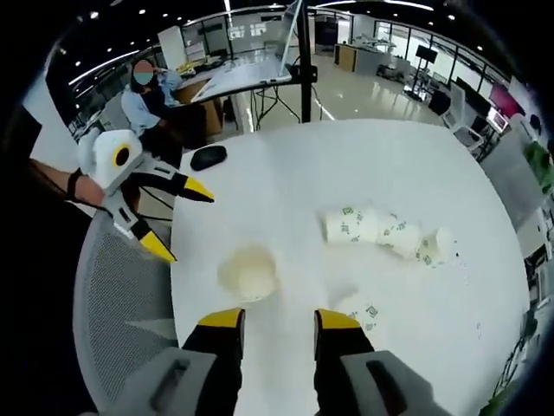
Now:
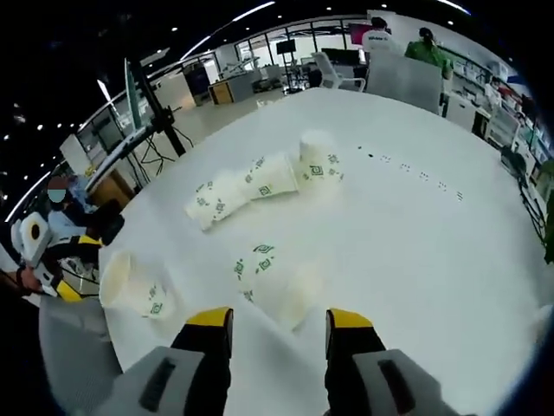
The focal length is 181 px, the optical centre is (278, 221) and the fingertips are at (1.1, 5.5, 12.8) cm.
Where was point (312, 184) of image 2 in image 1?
[416, 261]
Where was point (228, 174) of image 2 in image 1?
[377, 219]
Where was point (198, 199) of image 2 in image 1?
[343, 224]
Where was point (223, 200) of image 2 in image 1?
[360, 237]
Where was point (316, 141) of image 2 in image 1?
[443, 244]
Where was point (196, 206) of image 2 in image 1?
[337, 227]
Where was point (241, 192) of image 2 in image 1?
[376, 239]
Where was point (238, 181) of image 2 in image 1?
[380, 230]
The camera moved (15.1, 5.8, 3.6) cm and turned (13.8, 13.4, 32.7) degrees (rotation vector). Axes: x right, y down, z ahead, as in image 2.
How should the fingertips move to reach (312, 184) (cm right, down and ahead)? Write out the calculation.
Match in image 1: (416, 261)
Lens distortion: too large to triangulate
Estimated depth ≈ 24.8 cm
Right of the camera ≈ 4.8 cm
Down from the camera ≈ -5.3 cm
Offset = (right, down, depth) - fingertips = (4.8, -5.3, 24.8) - (1.1, 5.5, 12.8) = (3.7, -10.8, 12.0) cm
Between the fingers? no
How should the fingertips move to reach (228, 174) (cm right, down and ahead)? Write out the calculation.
Match in image 1: (377, 219)
Lens distortion: too large to triangulate
Estimated depth ≈ 23.7 cm
Right of the camera ≈ -6.8 cm
Down from the camera ≈ -6.5 cm
Offset = (right, down, depth) - fingertips = (-6.8, -6.5, 23.7) - (1.1, 5.5, 12.8) = (-7.9, -12.0, 10.9) cm
Between the fingers? no
